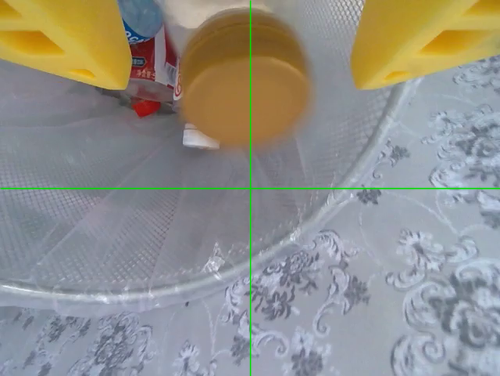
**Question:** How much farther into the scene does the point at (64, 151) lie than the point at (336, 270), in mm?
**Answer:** ~94 mm

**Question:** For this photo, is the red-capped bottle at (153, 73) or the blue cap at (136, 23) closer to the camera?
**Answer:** The blue cap

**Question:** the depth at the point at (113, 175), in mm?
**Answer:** ~240 mm

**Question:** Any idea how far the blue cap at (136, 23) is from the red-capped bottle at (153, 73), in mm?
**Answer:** ~46 mm

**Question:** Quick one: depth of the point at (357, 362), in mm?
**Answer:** ~105 mm

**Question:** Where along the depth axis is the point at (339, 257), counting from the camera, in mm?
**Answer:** ~141 mm

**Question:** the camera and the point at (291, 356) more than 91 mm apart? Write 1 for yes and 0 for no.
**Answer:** 1

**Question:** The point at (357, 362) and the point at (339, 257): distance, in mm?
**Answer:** ~46 mm

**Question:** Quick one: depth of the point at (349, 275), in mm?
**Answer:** ~132 mm

